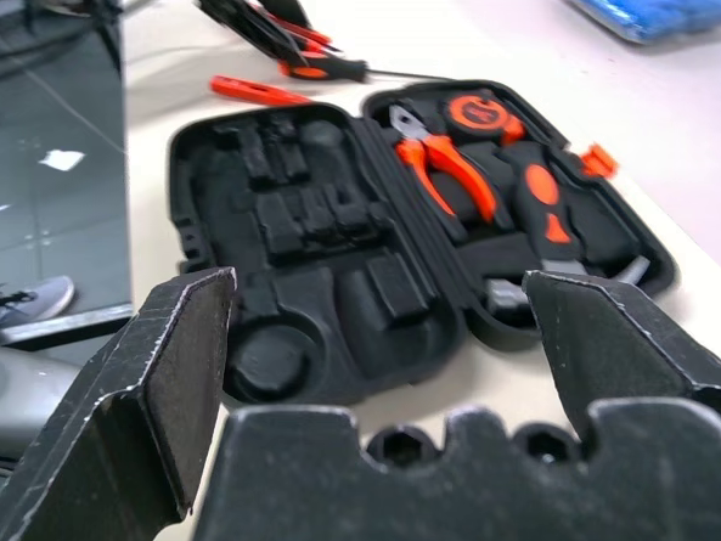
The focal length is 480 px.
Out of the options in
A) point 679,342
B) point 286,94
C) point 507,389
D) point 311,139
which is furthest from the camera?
point 286,94

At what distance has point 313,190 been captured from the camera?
0.339 m

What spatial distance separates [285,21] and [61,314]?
0.956 meters

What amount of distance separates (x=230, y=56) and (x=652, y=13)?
439 mm

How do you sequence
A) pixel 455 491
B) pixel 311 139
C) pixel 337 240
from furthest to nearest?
1. pixel 311 139
2. pixel 337 240
3. pixel 455 491

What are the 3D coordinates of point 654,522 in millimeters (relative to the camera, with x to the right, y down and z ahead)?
(25, 21, 40)

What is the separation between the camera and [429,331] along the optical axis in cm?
28.2

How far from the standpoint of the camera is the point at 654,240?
309mm

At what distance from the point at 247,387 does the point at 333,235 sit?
0.372ft

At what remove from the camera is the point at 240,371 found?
25.2 cm

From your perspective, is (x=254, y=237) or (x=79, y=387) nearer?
(x=79, y=387)

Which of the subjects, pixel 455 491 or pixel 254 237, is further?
pixel 254 237

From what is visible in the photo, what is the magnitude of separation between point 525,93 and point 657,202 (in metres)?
0.161

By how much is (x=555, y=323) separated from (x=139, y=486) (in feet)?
0.250

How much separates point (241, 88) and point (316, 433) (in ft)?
1.423

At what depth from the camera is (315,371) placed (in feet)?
0.825

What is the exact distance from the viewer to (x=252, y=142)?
0.360 metres

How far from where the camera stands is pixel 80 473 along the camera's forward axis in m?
0.053

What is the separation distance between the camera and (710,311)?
0.950ft

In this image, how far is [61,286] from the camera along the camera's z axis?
3.683 ft

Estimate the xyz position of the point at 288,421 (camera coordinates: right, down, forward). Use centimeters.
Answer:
(-0.7, 1.6, 5.0)

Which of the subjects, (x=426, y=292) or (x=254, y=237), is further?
(x=254, y=237)

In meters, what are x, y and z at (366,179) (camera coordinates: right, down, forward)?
(0.004, -0.064, 0.340)
